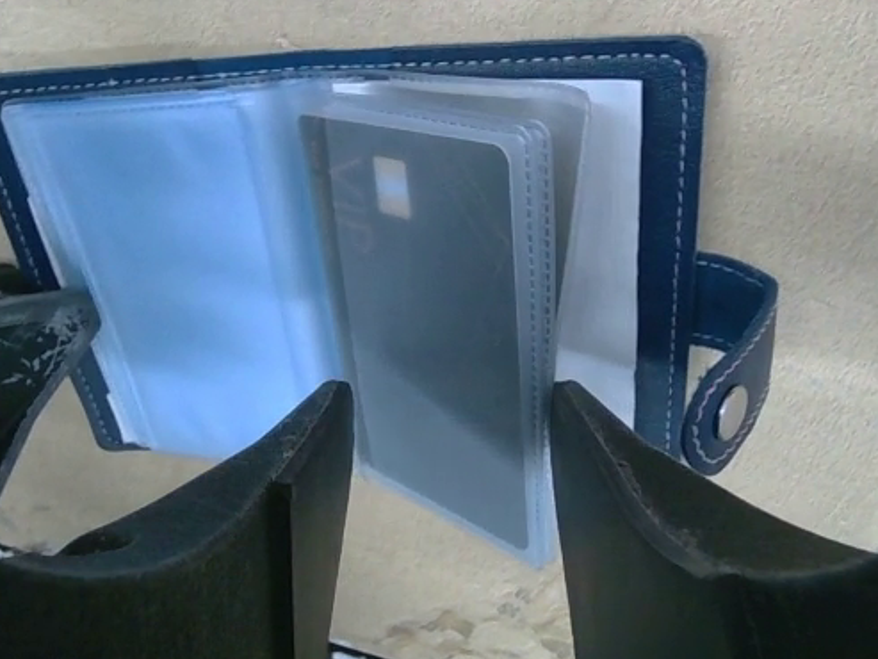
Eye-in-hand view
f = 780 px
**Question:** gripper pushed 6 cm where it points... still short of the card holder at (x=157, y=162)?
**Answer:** no

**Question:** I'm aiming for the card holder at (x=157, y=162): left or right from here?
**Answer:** left

